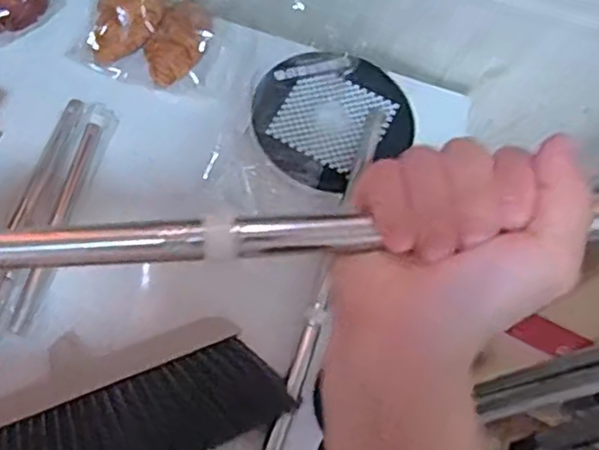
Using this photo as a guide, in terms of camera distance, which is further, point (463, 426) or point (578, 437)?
point (578, 437)

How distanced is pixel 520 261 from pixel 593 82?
57.9cm

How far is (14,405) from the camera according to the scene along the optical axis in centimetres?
59.0

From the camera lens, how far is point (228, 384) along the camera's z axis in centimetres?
62.3

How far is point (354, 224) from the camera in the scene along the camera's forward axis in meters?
0.291

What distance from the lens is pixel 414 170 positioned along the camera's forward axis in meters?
0.286

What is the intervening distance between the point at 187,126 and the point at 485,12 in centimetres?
33.6

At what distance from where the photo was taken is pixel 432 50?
785mm

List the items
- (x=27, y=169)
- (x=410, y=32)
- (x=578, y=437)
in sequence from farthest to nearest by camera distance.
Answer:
(x=578, y=437) → (x=410, y=32) → (x=27, y=169)

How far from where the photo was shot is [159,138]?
0.743 m

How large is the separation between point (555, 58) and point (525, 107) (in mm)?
90

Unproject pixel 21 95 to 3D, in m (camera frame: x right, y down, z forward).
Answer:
(-0.322, -0.149, 0.703)

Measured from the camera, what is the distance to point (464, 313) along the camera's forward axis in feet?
0.889

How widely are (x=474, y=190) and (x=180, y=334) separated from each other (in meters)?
0.434

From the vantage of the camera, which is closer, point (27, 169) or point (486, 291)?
point (486, 291)

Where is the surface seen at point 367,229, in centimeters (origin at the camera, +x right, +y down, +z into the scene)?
(2.6, 0.1, 29.1)

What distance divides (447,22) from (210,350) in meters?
0.432

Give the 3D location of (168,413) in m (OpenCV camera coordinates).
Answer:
(-0.123, 0.171, 0.608)

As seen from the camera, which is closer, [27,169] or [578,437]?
[27,169]

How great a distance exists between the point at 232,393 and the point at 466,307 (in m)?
0.393

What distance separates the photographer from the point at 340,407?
0.290 m

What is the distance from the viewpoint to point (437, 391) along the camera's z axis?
277mm

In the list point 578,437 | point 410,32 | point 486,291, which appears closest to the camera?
point 486,291
